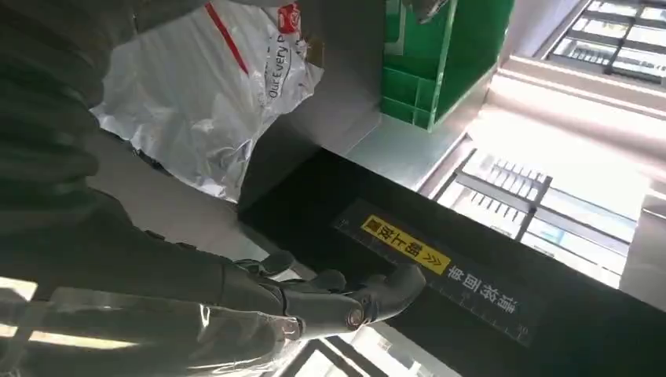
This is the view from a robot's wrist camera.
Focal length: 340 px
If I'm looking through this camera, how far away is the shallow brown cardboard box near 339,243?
Not found
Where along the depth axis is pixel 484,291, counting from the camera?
29.0 cm
